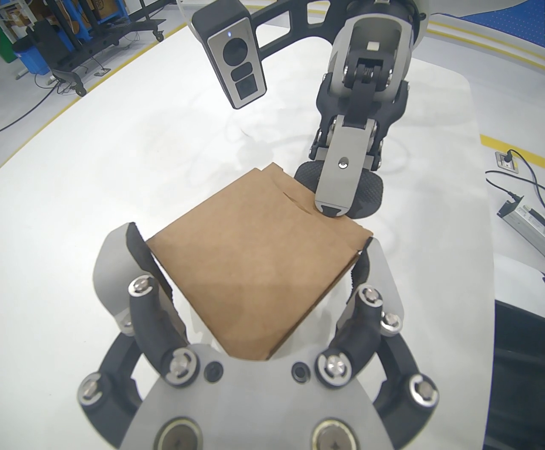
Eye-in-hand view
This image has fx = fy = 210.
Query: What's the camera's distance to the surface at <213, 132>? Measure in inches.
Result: 11 inches
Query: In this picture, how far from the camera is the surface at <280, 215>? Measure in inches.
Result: 5 inches
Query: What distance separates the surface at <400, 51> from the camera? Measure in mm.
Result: 106 millimetres
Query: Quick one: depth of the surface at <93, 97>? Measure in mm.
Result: 314 millimetres
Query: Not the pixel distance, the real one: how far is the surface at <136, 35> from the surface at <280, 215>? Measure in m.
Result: 3.14 metres
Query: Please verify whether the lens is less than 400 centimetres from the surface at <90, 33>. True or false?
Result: true
